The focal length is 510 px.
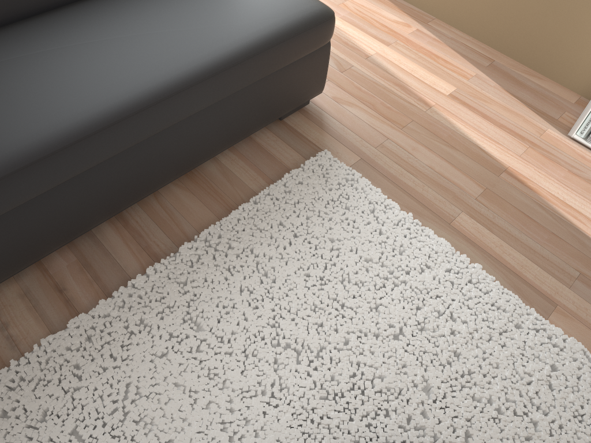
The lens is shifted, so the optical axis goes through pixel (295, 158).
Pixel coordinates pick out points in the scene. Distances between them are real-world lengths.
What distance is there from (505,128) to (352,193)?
82 centimetres

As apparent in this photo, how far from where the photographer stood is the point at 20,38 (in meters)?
1.55

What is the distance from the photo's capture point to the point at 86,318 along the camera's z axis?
143 centimetres

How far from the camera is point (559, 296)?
1.64 m

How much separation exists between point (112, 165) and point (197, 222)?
1.19ft

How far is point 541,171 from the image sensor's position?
79.4 inches

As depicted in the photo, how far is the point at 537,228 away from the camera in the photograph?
5.98 ft

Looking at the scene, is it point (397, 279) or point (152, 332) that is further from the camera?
point (397, 279)

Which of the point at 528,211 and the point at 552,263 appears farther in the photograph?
the point at 528,211

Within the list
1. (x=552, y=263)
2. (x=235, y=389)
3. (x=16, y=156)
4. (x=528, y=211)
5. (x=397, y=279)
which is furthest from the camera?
(x=528, y=211)

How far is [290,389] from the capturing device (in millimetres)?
1345

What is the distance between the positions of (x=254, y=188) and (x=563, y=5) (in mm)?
1595

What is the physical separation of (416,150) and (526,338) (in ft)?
2.65

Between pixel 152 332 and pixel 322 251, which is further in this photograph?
pixel 322 251

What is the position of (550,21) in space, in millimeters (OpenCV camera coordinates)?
(1162, -626, 2316)

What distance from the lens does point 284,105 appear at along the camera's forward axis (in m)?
1.98

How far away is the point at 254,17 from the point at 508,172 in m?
1.15

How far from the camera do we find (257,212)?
1727mm

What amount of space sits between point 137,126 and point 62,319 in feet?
1.96

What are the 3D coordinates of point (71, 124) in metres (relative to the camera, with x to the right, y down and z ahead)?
(-0.59, -0.09, 1.33)

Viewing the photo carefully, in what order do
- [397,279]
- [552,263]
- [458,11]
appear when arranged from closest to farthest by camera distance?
[397,279]
[552,263]
[458,11]

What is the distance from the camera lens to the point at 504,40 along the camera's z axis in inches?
99.4

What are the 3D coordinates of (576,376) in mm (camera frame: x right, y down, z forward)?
(791, 614, 1431)
